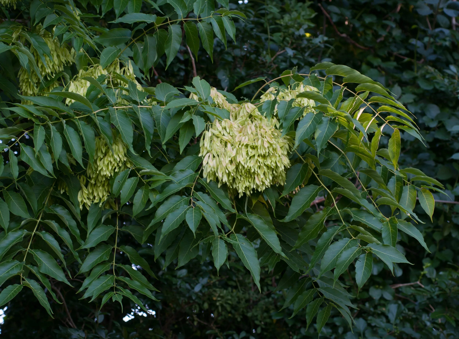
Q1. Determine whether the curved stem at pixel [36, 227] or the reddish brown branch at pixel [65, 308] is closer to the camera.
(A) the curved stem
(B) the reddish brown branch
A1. (A)

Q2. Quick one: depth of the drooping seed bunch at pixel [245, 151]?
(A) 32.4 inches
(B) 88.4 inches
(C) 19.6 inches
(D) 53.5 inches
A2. (D)

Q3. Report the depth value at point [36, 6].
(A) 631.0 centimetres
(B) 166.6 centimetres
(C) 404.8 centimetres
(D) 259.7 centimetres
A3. (B)

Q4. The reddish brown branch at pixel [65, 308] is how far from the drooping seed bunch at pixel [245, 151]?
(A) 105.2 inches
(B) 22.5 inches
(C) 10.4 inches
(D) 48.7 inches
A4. (D)

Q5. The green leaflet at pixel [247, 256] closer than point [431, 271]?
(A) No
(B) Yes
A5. (B)

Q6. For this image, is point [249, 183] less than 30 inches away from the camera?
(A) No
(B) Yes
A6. (A)

